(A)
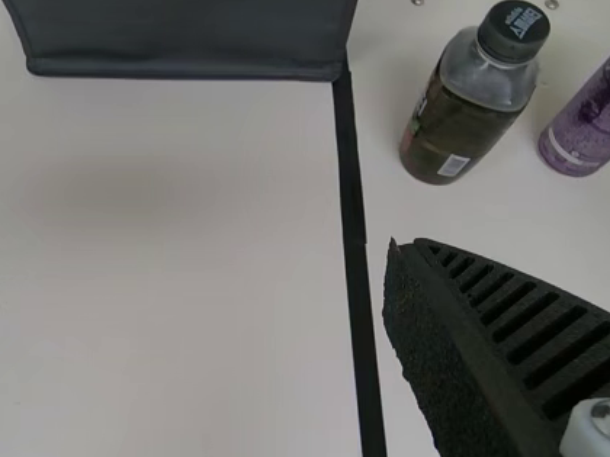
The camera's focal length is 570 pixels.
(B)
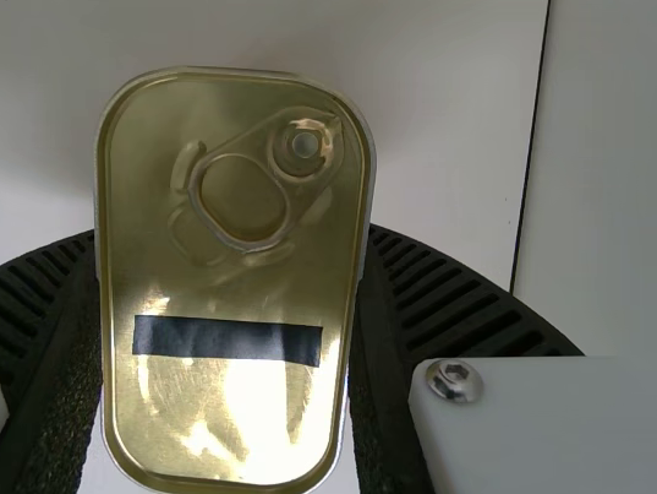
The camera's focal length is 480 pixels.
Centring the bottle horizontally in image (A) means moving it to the left.
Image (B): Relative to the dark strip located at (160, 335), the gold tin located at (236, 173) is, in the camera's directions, 2 cm to the right, 3 cm up and 1 cm back.
